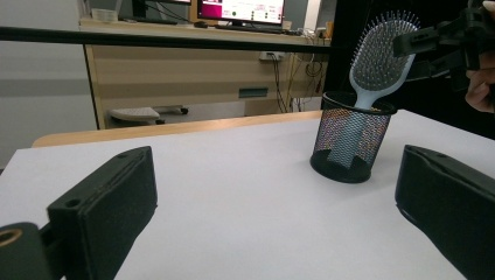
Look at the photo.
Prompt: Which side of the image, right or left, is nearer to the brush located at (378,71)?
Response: Right

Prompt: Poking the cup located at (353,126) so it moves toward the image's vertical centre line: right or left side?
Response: Right

